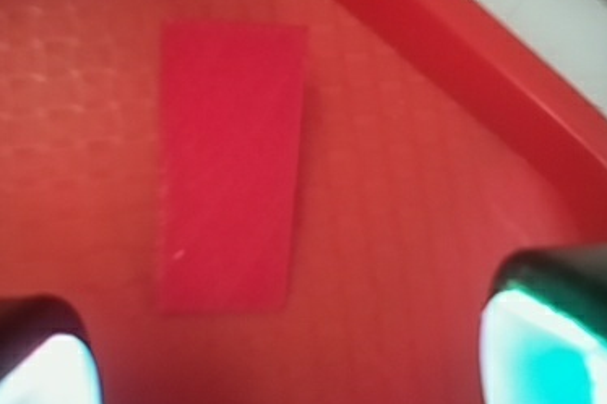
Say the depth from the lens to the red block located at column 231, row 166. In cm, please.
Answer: about 12.3 centimetres
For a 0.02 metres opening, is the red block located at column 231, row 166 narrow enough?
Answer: no
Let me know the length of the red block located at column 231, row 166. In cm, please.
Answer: about 6.6 centimetres
